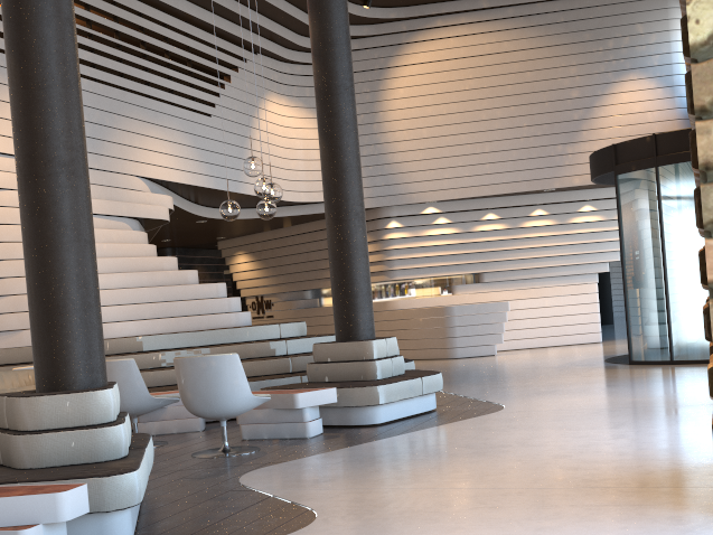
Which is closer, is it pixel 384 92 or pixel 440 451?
pixel 440 451

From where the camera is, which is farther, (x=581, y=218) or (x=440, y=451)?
(x=581, y=218)

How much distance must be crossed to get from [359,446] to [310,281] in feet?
40.3

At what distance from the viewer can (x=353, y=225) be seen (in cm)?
913

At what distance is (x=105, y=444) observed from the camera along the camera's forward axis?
4.76 meters

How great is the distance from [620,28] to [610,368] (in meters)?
6.86

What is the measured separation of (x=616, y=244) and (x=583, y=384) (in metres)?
8.03

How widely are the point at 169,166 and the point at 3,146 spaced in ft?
10.8

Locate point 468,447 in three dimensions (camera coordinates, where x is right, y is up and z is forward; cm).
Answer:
(76, -122, 671)

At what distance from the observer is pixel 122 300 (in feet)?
34.6

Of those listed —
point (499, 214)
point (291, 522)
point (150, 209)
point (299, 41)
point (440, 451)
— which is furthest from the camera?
point (499, 214)

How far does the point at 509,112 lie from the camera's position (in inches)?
665

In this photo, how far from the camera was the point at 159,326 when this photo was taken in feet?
34.8

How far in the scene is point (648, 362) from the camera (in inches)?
488

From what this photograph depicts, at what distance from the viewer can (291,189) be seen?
657 inches

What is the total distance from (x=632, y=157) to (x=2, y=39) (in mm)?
7489

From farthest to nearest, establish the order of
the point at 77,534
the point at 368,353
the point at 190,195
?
the point at 190,195
the point at 368,353
the point at 77,534

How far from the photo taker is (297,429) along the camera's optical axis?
7.89 metres

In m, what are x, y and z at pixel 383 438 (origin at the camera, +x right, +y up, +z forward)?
(0.21, -1.31, 7.55)

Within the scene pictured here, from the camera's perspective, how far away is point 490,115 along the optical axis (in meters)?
16.9

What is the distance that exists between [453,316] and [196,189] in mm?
5450

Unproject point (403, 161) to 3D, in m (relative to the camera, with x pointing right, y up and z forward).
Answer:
(0.79, 1.79, 17.09)

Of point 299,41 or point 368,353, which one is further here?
point 299,41
